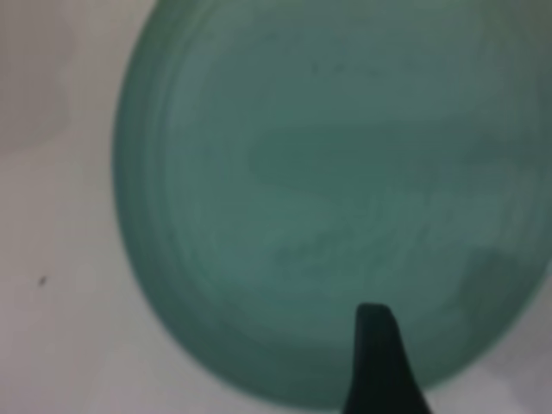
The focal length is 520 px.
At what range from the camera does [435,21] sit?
0.674ft

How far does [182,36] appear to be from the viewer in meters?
0.266

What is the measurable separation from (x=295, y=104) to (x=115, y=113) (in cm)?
11.0

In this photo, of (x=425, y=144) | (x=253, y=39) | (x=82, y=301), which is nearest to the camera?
(x=425, y=144)

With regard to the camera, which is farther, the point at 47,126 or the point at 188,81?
the point at 47,126

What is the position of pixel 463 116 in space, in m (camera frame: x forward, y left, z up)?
(0.201, -0.073, 0.036)

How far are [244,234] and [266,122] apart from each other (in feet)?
0.178

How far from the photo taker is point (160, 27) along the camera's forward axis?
0.271m

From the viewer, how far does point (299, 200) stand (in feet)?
0.776

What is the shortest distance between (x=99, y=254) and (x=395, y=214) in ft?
0.571

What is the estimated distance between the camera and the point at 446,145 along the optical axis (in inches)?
8.05

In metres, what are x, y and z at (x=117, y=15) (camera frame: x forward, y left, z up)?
(0.293, 0.085, 0.108)

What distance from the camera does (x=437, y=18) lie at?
205 millimetres

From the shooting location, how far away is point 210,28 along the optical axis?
25.9cm

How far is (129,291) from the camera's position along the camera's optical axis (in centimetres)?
29.0

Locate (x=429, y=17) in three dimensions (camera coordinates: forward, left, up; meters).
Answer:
(0.206, -0.062, 0.076)

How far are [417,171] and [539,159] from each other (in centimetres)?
4.3

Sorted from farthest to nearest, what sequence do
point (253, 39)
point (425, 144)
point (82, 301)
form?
point (82, 301) → point (253, 39) → point (425, 144)

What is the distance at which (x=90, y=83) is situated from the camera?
305 millimetres

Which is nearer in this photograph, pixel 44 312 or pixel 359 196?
pixel 359 196

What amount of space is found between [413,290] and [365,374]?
124 mm

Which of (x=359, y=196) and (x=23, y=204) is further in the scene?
(x=23, y=204)

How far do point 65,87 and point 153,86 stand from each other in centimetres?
7.2
